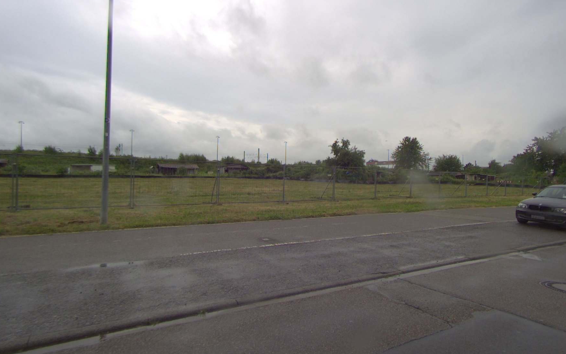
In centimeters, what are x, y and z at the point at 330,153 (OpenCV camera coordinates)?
(943, -439, 6342)

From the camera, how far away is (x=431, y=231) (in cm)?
838

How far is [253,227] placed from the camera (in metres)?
8.19

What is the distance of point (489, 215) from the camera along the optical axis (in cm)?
1223

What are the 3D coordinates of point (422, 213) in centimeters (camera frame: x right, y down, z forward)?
(521, 131, 1185)

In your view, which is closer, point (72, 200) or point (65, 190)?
point (72, 200)

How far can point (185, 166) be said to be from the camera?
7020cm

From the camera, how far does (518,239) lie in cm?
793

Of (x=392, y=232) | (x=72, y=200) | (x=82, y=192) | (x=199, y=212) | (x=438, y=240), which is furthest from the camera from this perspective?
(x=82, y=192)

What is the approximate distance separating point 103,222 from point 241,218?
11.8 ft

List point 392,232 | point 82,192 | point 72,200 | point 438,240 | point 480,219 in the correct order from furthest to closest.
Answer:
point 82,192
point 72,200
point 480,219
point 392,232
point 438,240

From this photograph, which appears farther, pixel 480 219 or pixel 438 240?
pixel 480 219

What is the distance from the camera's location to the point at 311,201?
1446 centimetres

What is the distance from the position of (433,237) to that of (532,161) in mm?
79095

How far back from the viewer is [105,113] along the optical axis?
27.5 ft

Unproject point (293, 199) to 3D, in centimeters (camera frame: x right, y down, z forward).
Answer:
(54, 104, 1544)

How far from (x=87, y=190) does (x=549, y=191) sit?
66.5ft

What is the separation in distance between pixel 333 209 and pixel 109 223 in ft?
24.3

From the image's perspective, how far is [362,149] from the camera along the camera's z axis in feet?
197

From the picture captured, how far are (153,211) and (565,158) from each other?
6580 cm

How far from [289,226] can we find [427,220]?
4.86 m

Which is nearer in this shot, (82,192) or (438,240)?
(438,240)

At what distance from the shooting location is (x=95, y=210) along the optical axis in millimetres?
9659
